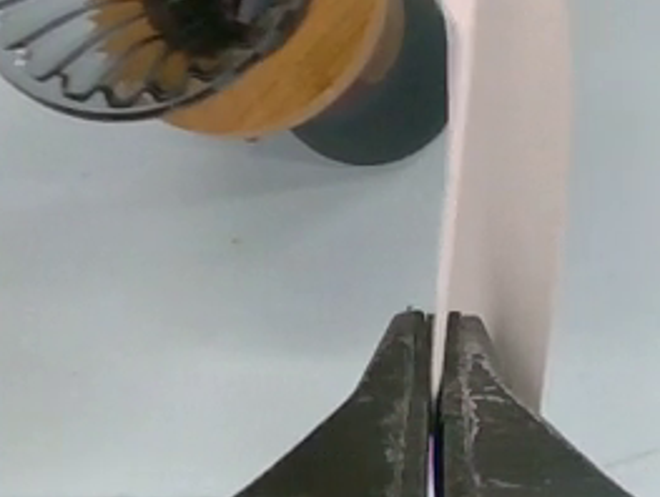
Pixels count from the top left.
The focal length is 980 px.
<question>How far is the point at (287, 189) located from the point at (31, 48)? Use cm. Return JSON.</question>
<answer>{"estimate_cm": 19.2}</answer>
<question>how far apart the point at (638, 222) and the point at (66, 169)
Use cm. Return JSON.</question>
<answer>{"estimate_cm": 27.5}</answer>
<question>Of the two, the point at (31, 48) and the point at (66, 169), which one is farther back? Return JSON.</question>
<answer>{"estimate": "point at (66, 169)"}</answer>
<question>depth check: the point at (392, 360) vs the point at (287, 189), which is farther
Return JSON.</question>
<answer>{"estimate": "point at (287, 189)"}</answer>
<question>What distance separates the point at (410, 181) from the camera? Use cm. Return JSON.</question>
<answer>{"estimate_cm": 43.4}</answer>
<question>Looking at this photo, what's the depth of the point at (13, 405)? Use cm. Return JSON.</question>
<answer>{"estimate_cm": 50.0}</answer>
